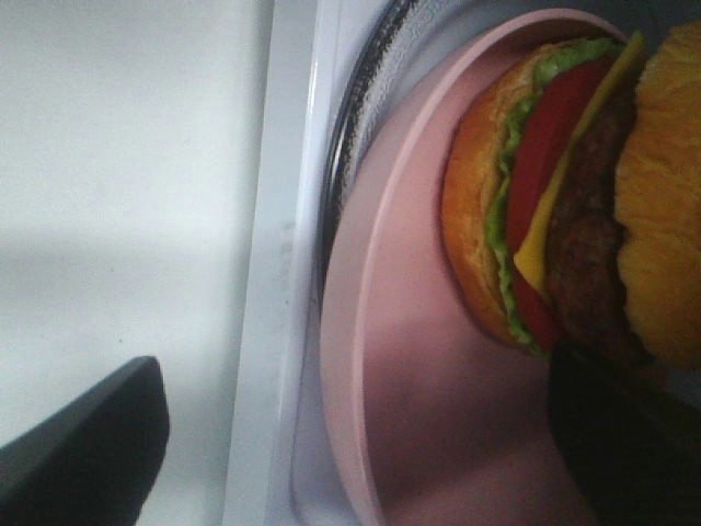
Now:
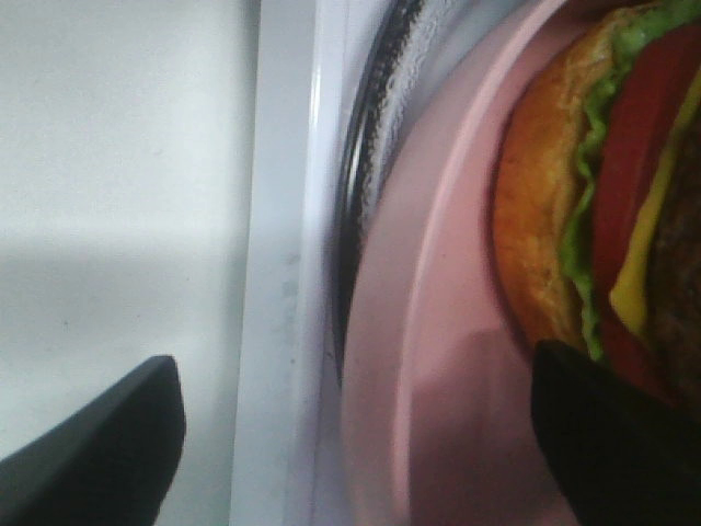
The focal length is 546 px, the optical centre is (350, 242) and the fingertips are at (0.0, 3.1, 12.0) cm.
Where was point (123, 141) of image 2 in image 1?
[161, 130]
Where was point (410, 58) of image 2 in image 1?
[382, 77]
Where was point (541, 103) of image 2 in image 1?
[479, 115]
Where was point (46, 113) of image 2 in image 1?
[103, 102]
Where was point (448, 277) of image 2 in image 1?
[406, 246]
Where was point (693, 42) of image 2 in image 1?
[592, 74]
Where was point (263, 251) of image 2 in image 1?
[266, 221]
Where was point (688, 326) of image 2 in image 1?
[568, 281]
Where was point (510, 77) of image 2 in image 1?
[455, 95]
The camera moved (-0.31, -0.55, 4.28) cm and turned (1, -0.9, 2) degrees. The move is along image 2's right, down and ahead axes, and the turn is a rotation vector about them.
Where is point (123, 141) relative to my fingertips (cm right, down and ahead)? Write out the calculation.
Same point in image 1: (161, 130)
Lens distortion: small
With the camera's turn undone = (161, 130) rotated by (-1, 0.9, -2) degrees = (168, 147)
Disparity in x = 168 - 123 = 45 px
Pixels from centre = 168 - 350 = -182 px
Depth = (focal length * move right - pixels from centre * move ahead) / disparity = (546 * (-0.31) - (-182) * 4.28) / 45 = (-169.26 - (-778.96)) / 45 = 609.7 / 45 = 13.5 cm
Right of the camera = (x - centre x) * depth / focal length = (123 - 350) * 13.5 / 546 = -5.6 cm
Down from the camera = (y - centre y) * depth / focal length = (141 - 242) * 13.5 / 546 = -2.5 cm
From the fingertips = (right, down, depth) - fingertips = (-5.6, -2.5, 13.5) - (0.0, 3.1, 12.0) = (-5.6, -5.6, 1.5) cm
Would the fingertips close on that exact spot? no
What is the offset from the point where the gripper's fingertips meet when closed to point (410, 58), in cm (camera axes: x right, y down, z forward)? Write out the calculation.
Same point in image 1: (382, 77)
Lens distortion: small
With the camera's turn undone = (382, 77) rotated by (-1, 0.9, -2) degrees = (385, 86)
Disparity in y = 86 - 58 = 28 px
Pixels from centre = 86 - 242 = -156 px
Depth = (focal length * move down - pixels from centre * move ahead) / disparity = (546 * (-0.55) - (-156) * 4.28) / 28 = (-300.3 - (-667.68)) / 28 = 367.38 / 28 = 13.1 cm
Right of the camera = (x - centre x) * depth / focal length = (410 - 350) * 13.1 / 546 = 1.4 cm
Down from the camera = (y - centre y) * depth / focal length = (58 - 242) * 13.1 / 546 = -4.4 cm
From the fingertips = (right, down, depth) - fingertips = (1.4, -4.4, 13.1) - (0.0, 3.1, 12.0) = (1.4, -7.5, 1.1) cm
Would the fingertips close on that exact spot? no
